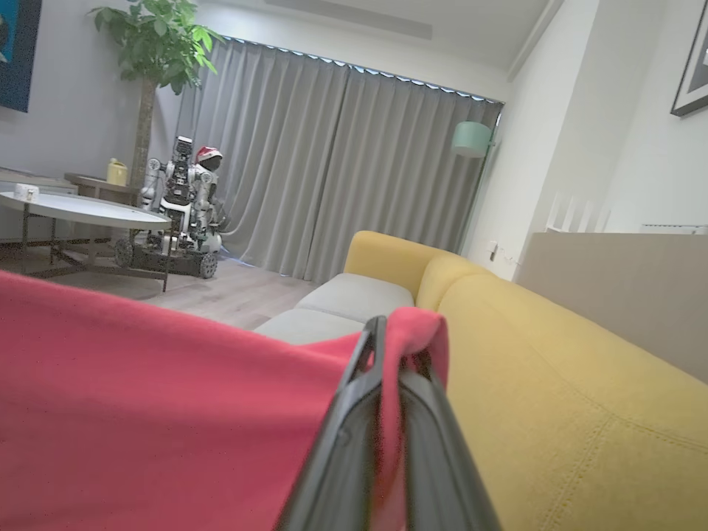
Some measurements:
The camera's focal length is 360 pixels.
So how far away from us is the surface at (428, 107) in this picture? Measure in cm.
About 347.4cm from the camera.

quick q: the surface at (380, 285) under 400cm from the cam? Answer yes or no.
Yes.

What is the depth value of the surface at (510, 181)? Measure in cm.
Approximately 214.9cm.

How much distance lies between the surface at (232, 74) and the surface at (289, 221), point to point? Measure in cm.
~150.0cm

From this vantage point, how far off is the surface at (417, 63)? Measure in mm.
The surface at (417, 63) sits about 3383mm away.

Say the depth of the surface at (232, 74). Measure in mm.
Estimated at 3743mm.

